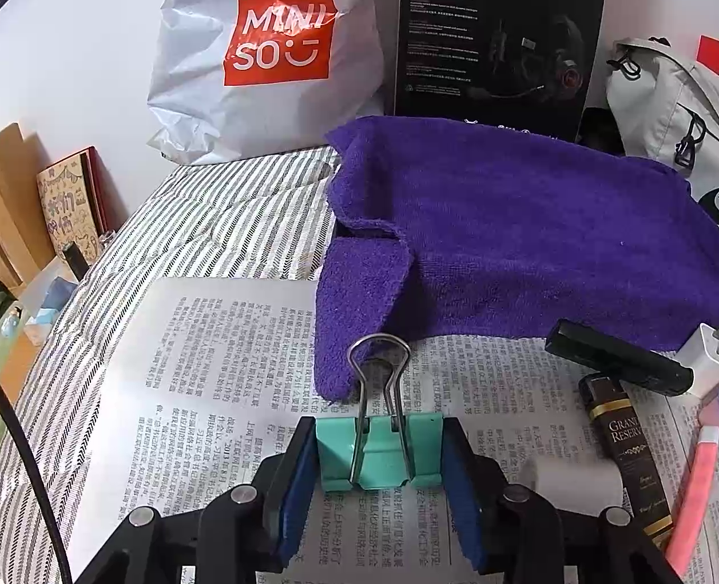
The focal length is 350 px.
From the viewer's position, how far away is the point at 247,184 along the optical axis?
0.887ft

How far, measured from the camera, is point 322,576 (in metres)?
0.081

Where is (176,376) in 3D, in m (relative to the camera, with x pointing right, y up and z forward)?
(-0.081, -0.034, 0.135)

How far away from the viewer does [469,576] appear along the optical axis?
0.078 meters

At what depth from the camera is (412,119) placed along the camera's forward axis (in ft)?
0.907

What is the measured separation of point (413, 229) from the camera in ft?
0.669

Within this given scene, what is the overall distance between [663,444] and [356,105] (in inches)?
13.70

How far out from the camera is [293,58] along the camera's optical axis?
230mm

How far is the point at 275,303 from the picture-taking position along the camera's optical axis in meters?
0.164

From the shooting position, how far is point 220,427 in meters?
0.119

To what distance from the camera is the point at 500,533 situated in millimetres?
57

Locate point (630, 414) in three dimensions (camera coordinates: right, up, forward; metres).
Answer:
(0.112, -0.047, 0.107)

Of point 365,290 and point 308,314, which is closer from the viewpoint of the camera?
point 365,290

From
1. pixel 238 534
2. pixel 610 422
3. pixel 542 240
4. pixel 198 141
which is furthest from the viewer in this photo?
pixel 198 141

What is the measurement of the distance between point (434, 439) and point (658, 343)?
142 mm

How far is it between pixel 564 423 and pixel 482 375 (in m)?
0.041

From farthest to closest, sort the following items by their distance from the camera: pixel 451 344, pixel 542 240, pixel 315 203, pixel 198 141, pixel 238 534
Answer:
1. pixel 198 141
2. pixel 315 203
3. pixel 542 240
4. pixel 451 344
5. pixel 238 534

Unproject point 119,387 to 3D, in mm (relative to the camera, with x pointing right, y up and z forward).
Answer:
(-113, -40, 132)

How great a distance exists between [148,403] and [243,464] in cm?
5.5

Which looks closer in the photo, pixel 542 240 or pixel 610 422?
pixel 610 422

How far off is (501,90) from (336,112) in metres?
0.171

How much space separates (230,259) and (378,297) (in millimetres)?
118

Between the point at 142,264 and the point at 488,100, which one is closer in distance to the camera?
the point at 142,264
